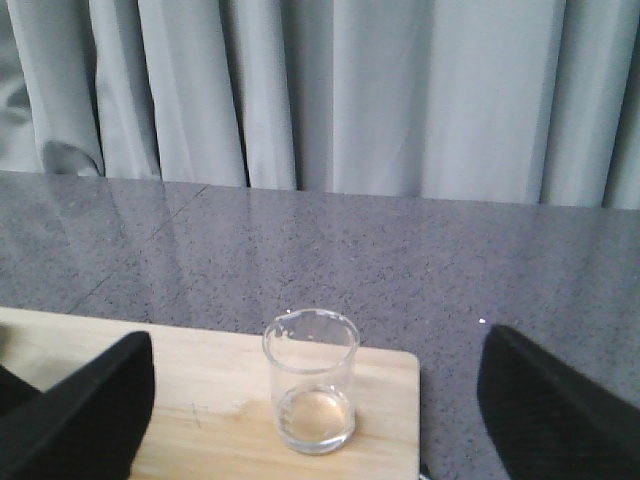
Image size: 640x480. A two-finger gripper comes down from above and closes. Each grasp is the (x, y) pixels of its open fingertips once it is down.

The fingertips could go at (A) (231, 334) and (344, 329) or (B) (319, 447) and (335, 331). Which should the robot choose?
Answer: B

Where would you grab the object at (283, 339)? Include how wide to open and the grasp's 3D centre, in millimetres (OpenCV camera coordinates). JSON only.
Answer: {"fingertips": [[243, 383], [378, 378]], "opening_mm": 71, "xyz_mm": [-7, 80, 259]}

